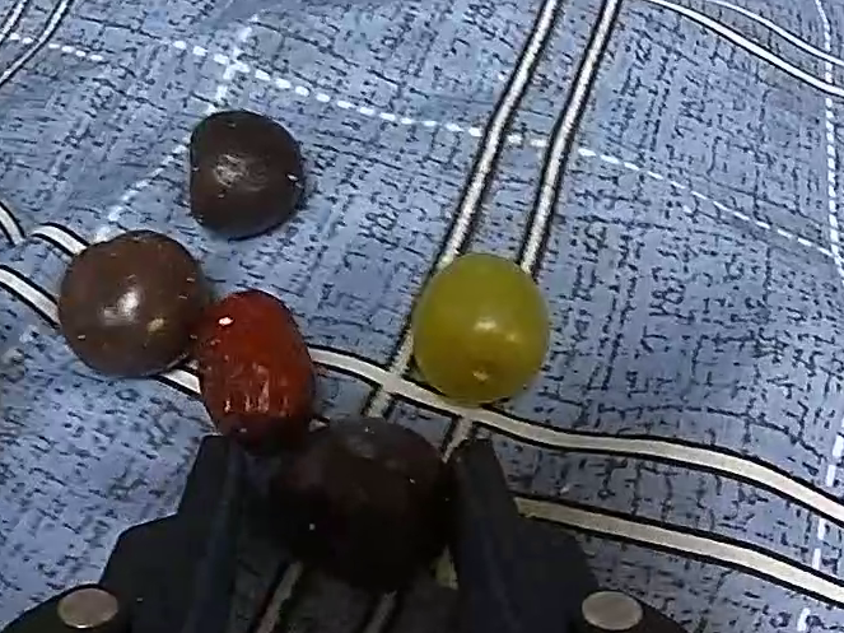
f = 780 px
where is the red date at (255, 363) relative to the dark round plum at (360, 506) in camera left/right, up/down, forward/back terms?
Left by 0.7 inches; up by 0.7 inches; forward by 0.7 inches.

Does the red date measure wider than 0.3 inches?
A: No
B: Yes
B: Yes

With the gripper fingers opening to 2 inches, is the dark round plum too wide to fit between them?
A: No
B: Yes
A: No

